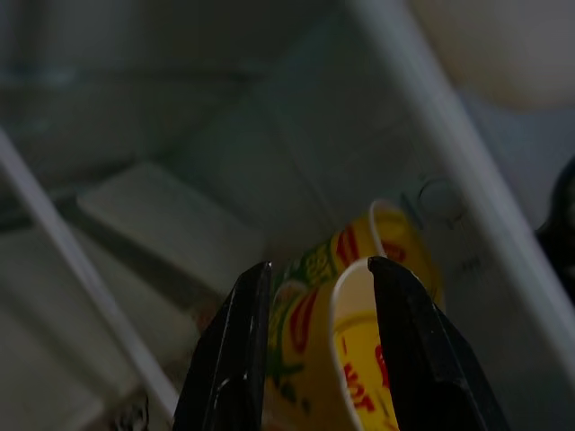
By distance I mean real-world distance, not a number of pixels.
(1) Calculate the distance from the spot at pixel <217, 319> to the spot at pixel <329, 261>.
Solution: 11.8 centimetres.
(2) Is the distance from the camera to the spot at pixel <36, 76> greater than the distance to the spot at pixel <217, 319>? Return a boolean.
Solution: True
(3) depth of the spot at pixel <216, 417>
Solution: 6.3 centimetres.
